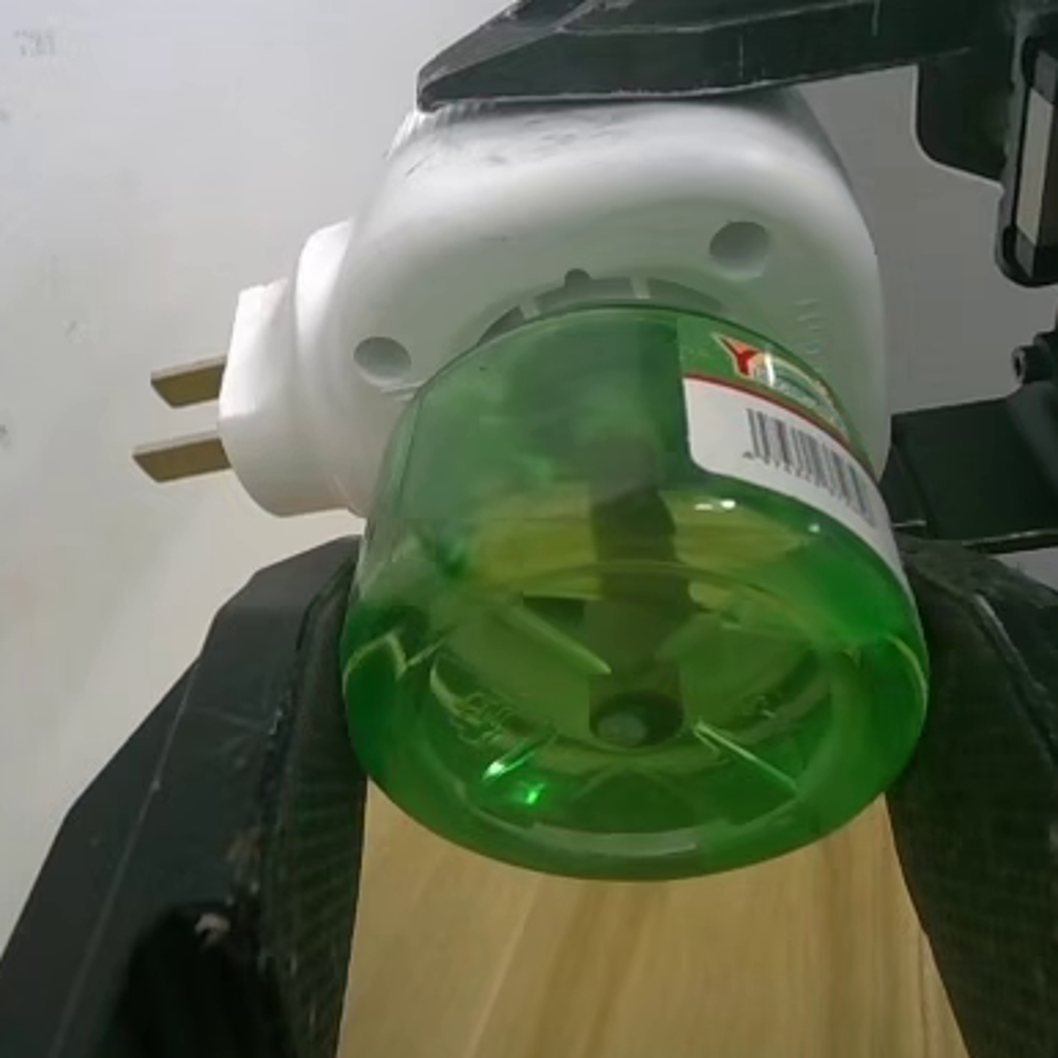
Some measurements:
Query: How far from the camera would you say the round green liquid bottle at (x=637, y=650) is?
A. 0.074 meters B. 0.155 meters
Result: A. 0.074 meters
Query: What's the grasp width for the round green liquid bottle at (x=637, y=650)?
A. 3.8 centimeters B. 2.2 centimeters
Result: A. 3.8 centimeters
